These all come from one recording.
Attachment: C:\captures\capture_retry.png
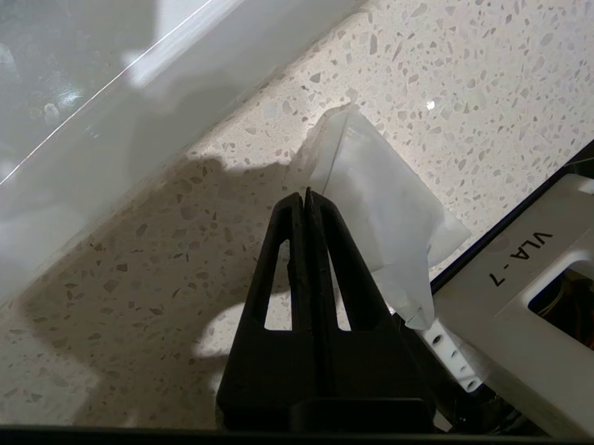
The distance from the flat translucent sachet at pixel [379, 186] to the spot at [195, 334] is 93 mm.
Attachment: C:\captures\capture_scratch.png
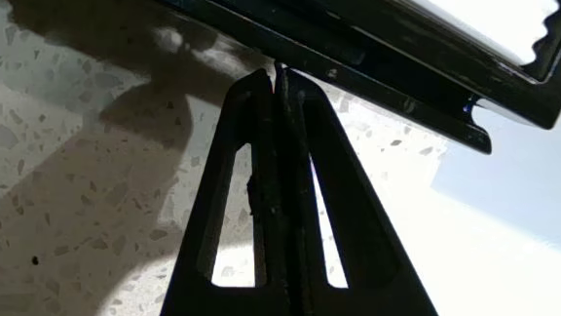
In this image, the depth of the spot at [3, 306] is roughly 158 mm.
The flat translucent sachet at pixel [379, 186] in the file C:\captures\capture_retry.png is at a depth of 156 mm.
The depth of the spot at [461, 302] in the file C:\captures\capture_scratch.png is 423 mm.
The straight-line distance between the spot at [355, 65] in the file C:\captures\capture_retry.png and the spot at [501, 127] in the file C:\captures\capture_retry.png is 80 mm.
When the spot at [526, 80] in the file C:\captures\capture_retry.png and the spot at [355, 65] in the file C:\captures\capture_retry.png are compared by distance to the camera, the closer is the spot at [355, 65] in the file C:\captures\capture_retry.png.
